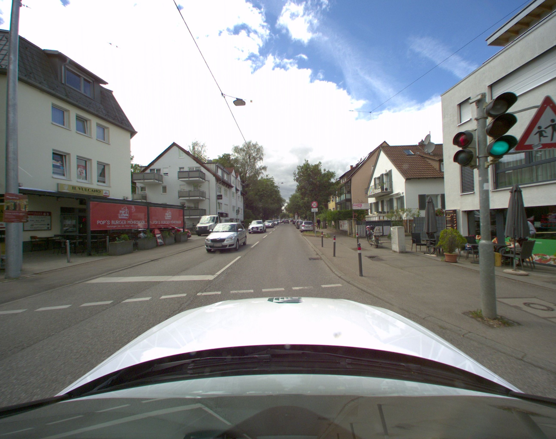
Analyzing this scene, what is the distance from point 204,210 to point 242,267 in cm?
2526

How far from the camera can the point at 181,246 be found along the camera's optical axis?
13.1 m

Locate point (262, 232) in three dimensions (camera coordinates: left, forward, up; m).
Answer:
(2.35, 25.24, -1.67)

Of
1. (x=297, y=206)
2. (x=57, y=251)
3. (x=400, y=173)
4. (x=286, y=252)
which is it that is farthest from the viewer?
(x=297, y=206)

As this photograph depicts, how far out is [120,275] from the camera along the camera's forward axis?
6366mm

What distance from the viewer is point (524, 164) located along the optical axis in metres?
7.83

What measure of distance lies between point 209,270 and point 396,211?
15.7 meters

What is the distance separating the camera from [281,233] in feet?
75.9

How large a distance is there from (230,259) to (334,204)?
39.2 m

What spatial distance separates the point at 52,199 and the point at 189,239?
8.30 m

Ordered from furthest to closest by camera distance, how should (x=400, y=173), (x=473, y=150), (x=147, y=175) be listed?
1. (x=147, y=175)
2. (x=400, y=173)
3. (x=473, y=150)

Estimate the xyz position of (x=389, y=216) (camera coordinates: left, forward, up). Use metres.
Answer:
(-8.57, 16.53, 0.16)

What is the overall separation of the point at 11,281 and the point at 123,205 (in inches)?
256

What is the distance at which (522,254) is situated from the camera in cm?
645

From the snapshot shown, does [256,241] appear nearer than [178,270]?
No

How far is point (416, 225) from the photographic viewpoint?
13.3 meters

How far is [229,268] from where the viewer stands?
6847 millimetres

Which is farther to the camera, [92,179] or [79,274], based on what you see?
[92,179]

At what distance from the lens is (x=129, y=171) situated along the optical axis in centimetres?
1761

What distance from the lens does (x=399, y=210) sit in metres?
16.6

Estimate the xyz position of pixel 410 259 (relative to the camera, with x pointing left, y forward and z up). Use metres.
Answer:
(-4.76, 7.68, -1.49)

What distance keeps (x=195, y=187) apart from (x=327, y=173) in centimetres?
2068
